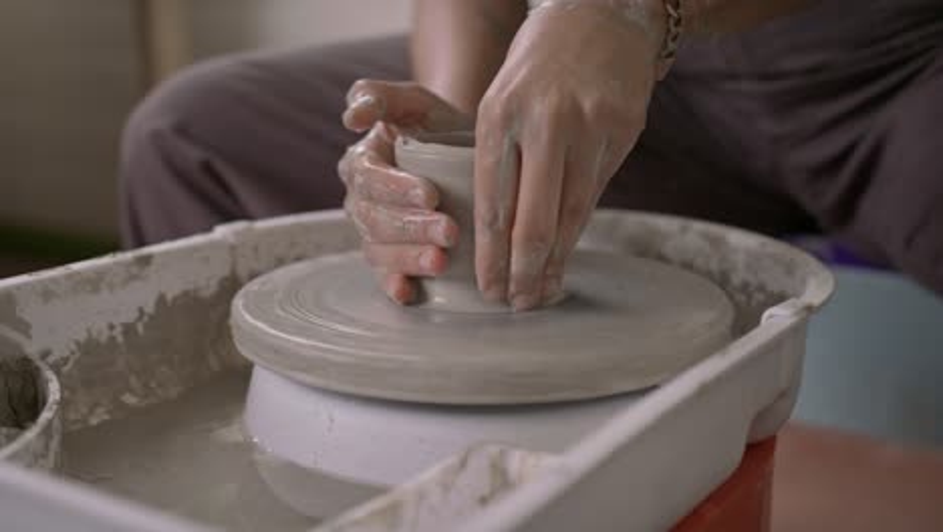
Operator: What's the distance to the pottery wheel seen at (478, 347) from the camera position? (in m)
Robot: 1.024
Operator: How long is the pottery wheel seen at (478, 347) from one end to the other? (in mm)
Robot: 284
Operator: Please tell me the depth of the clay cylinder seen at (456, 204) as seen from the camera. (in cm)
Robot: 108.7
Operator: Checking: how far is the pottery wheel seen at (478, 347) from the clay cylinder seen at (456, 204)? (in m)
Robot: 0.105
